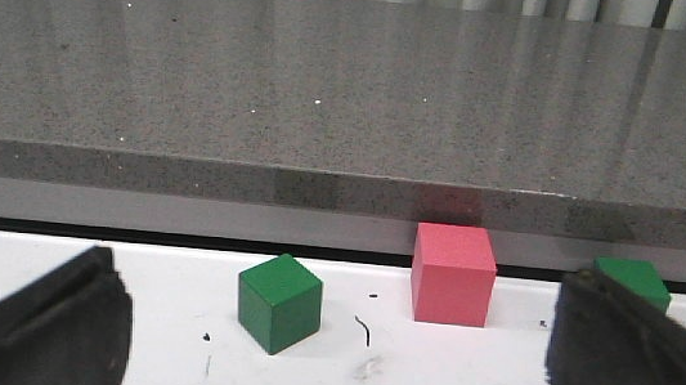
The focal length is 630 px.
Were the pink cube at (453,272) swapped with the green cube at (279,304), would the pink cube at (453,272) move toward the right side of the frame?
No.
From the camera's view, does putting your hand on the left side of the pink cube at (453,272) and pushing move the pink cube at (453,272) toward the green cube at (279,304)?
No.
